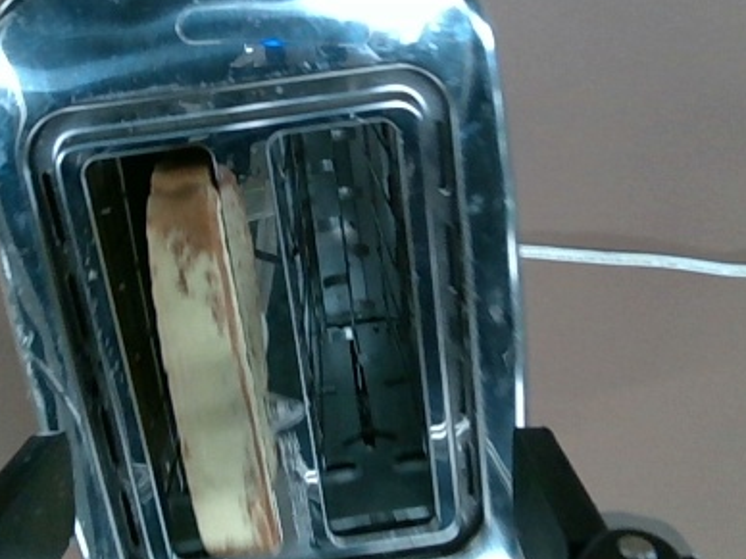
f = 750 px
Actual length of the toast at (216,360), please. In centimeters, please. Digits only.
10.9
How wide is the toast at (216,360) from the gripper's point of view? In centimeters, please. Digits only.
2.6
